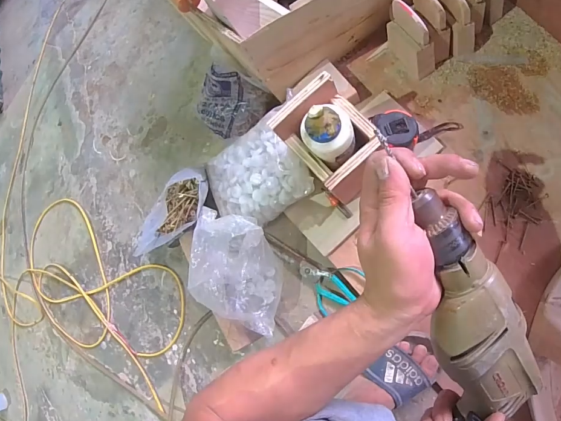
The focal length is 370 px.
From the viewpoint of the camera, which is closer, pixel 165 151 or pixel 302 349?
pixel 302 349

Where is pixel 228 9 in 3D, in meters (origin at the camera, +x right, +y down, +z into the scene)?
(-0.096, -0.314, 0.519)

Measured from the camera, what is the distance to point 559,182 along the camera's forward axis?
1.617 feet

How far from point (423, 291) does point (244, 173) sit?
0.39 m

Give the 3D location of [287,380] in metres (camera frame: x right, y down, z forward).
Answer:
(0.002, 0.139, 0.287)

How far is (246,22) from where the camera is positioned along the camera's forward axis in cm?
51.1

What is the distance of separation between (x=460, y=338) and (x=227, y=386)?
0.21 meters

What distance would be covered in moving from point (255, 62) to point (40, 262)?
76.4 cm

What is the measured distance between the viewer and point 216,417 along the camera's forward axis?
290mm

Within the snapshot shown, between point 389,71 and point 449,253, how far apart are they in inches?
18.25

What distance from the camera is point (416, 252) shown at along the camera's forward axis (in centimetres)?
23.7

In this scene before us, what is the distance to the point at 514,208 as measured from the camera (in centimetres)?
51.1

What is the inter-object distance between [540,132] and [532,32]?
227 mm

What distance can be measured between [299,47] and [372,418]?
509mm

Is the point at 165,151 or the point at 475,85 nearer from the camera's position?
the point at 475,85

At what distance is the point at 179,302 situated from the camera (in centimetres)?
69.4

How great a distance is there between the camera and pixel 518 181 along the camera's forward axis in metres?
0.51

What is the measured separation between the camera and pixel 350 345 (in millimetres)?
268

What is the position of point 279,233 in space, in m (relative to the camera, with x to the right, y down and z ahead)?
(-0.001, 0.039, 0.640)

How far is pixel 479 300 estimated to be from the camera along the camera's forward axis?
246 millimetres

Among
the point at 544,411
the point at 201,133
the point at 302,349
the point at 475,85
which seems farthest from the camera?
the point at 201,133

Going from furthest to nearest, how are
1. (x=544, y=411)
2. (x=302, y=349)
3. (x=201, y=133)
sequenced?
(x=201, y=133)
(x=544, y=411)
(x=302, y=349)

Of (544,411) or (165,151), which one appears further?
(165,151)
